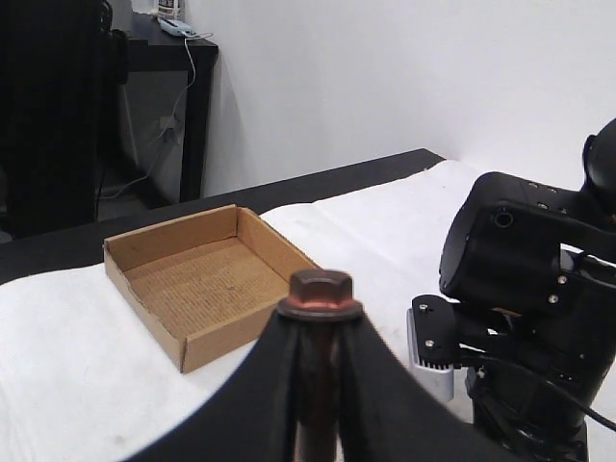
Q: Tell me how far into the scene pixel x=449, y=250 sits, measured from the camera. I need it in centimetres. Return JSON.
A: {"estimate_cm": 29.6}
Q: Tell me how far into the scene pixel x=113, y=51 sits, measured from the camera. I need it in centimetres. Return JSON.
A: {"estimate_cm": 120.6}
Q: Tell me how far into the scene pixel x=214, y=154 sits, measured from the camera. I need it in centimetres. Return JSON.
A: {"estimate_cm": 156.9}
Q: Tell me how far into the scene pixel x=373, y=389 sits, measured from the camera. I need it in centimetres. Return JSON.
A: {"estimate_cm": 8.0}
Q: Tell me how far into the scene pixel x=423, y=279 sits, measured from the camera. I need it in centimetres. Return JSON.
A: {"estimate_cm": 55.5}
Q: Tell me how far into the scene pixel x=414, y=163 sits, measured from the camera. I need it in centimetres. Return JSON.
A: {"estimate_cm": 86.3}
